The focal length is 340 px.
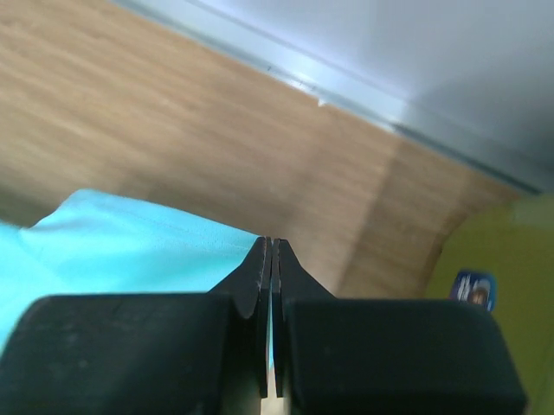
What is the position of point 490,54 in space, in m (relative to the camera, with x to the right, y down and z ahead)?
(0.129, -0.093, 0.204)

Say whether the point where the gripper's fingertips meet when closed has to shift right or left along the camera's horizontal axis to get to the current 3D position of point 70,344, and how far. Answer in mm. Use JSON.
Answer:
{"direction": "left", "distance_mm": 17}

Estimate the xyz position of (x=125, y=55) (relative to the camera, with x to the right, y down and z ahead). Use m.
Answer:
(-0.126, -0.125, 0.277)

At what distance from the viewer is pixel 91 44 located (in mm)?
276

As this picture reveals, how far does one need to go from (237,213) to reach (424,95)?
0.181m

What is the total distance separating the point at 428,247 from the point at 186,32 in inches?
10.66

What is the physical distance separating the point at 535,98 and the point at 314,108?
153mm

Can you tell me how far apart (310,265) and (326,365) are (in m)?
0.243

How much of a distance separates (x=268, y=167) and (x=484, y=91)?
16.7 centimetres

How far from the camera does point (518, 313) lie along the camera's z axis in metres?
0.145

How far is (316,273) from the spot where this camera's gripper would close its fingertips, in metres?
0.131

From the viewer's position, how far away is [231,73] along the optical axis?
279 mm

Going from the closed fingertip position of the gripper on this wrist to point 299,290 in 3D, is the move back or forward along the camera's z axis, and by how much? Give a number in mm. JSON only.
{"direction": "back", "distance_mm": 61}

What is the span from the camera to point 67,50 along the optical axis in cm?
27.5

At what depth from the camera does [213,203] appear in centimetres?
27.2

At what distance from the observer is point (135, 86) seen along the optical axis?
27.5 cm

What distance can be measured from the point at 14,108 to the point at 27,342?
1.045ft

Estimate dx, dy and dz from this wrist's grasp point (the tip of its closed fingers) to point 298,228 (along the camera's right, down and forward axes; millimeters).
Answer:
(19, -1, 123)

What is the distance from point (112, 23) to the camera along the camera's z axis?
0.278 m

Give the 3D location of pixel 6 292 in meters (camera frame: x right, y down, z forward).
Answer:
(-0.215, 0.068, 0.265)

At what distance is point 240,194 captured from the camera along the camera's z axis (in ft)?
0.896

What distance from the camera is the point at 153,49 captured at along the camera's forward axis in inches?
10.93
